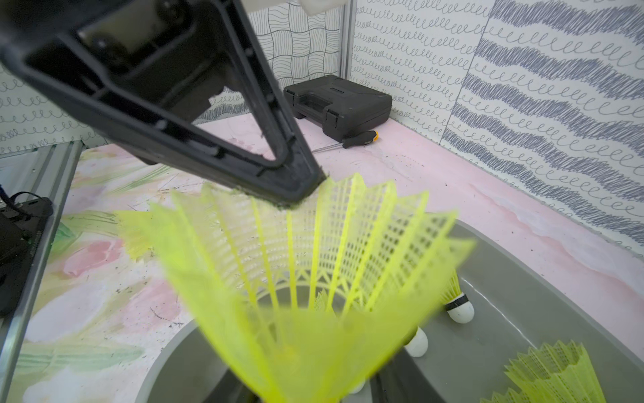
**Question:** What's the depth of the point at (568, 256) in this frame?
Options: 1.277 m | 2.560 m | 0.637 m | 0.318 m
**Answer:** 0.318 m

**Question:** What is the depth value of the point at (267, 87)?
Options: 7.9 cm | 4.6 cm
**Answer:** 7.9 cm

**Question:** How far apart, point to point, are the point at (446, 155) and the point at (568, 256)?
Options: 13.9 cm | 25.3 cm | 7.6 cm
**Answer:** 25.3 cm

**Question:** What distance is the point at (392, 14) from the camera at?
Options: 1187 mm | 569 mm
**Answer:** 569 mm

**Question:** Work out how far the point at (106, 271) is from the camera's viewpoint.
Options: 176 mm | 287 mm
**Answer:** 287 mm

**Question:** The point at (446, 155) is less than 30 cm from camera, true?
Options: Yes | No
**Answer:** No

